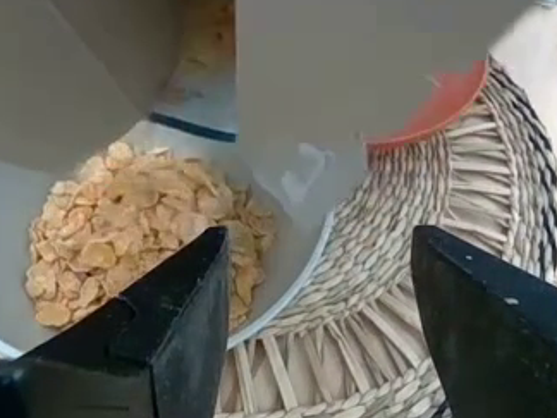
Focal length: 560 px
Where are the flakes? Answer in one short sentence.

The flakes are in a pale bowl.

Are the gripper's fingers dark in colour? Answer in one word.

Yes

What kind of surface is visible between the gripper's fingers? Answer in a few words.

A woven, straw-like mat

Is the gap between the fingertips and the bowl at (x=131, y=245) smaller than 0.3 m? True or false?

true

